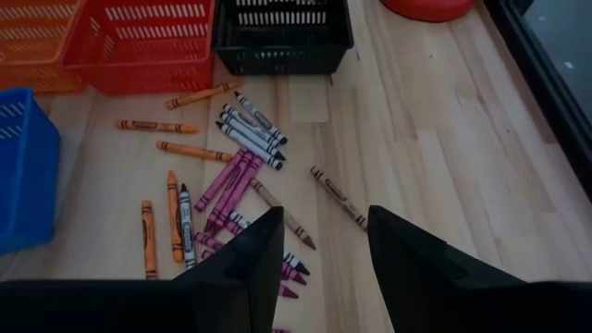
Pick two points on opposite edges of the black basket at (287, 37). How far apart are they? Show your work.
Physical span ≈ 15.5 cm
Opposite edges: (213, 37), (351, 37)
Span in the image = 351 - 213 = 138 px
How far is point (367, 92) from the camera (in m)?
0.359
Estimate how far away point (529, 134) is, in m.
0.336
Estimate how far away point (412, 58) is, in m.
0.386
